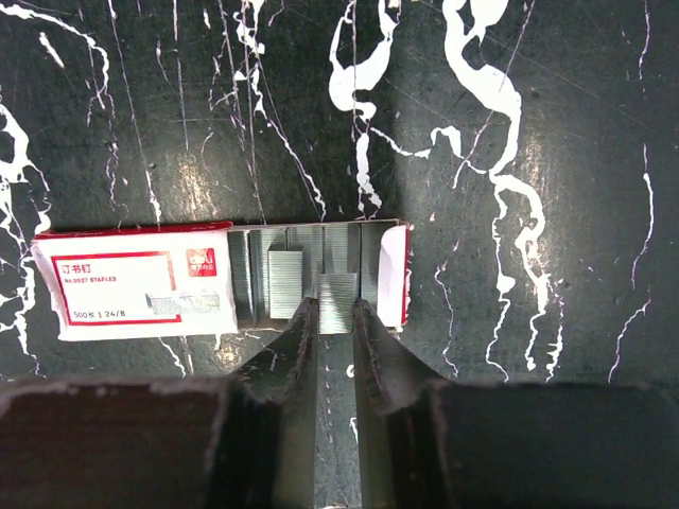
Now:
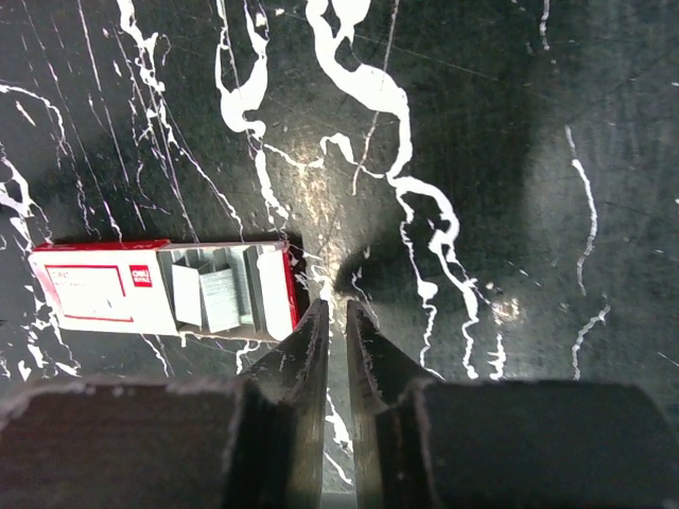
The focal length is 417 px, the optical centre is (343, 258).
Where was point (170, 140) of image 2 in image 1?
[257, 109]
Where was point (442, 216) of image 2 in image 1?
[532, 215]
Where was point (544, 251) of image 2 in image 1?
[609, 251]
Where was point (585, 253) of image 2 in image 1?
[640, 253]
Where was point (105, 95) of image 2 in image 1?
[181, 47]
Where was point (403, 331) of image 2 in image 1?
[475, 325]
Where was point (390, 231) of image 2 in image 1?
[482, 226]
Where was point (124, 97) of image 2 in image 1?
[208, 52]
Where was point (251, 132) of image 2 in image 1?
[359, 112]
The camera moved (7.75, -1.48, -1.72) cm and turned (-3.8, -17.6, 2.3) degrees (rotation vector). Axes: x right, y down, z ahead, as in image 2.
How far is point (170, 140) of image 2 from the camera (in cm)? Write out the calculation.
In image 1: (257, 109)
Lens distortion: small
Without the rotation = (257, 109) rotated by (3.8, 17.6, -2.3) degrees = (379, 81)
Disparity in x = 379 − 170 = 209 px
Pixels from centre = 379 − 343 = 36 px
Depth = (focal length × move right − pixels from centre × move ahead) ÷ disparity = (417 × 7.75 − 36 × (-1.72)) ÷ 209 = (3231.75 − (-61.92)) ÷ 209 = 3293.67 ÷ 209 = 15.8 cm
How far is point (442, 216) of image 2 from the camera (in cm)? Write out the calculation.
In image 1: (532, 215)
Lens distortion: small
Without the rotation = (532, 215) rotated by (3.8, 17.6, -2.3) degrees = (719, 161)
Disparity in x = 719 − 442 = 277 px
Pixels from centre = 719 − 343 = 376 px
Depth = (focal length × move right − pixels from centre × move ahead) ÷ disparity = (417 × 7.75 − 376 × (-1.72)) ÷ 277 = (3231.75 − (-646.72)) ÷ 277 = 3878.47 ÷ 277 = 14.0 cm
